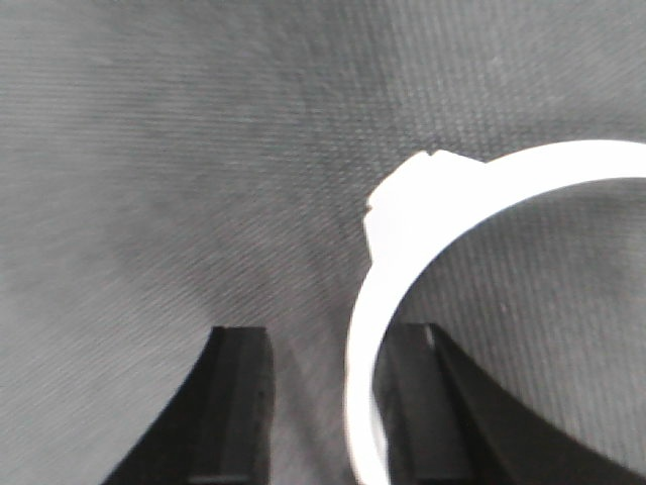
Question: Compared with the spot at pixel <215, 440>, is the spot at pixel <196, 148> farther from the camera?
Answer: Yep

Question: Work out how far the spot at pixel <174, 39> is from the camera's viewpoint. Roughly is fine. Don't use digits.
Answer: Twelve centimetres

Question: How far does the PVC pipe located at <405, 217> lie from the point of view of this shot? Roughly is fine. Don't use digits.
Answer: Eleven centimetres

Question: the depth at the spot at pixel <129, 275>? Roughly is fine. Don't use digits.
Answer: Thirteen centimetres

Question: Of the spot at pixel <619, 395> and the spot at pixel <435, 231>, which has the smaller depth?
Answer: The spot at pixel <435, 231>

Question: How far off is the spot at pixel <318, 263> from whoever took this picture? Roughly is fine. Don't use digits.
Answer: Thirteen centimetres

